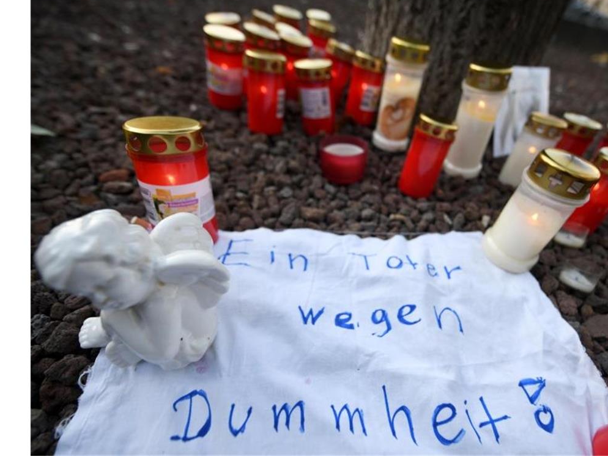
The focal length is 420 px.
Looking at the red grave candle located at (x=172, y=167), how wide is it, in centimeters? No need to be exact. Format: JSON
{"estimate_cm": 6}

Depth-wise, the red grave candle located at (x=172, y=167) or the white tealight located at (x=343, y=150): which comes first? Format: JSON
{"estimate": "red grave candle"}

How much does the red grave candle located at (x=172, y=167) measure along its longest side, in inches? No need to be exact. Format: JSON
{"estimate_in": 5}

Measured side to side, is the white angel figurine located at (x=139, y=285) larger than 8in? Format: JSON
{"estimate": false}

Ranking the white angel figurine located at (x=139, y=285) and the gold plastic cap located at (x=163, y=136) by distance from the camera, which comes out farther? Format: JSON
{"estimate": "gold plastic cap"}

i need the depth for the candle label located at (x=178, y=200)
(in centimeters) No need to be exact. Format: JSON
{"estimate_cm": 36}

